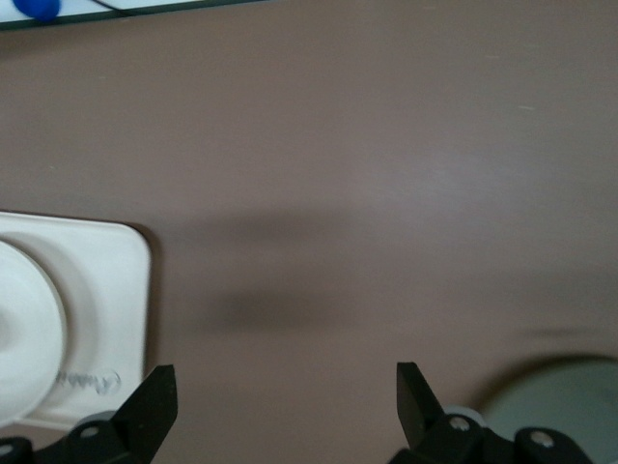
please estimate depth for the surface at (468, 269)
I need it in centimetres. roughly 35.0 centimetres
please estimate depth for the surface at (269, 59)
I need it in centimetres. roughly 35.9 centimetres
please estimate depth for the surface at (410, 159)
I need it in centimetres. roughly 35.0 centimetres
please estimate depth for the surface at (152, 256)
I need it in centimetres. roughly 38.4 centimetres
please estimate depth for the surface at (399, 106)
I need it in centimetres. roughly 34.8 centimetres
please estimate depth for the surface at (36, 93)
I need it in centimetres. roughly 38.8 centimetres
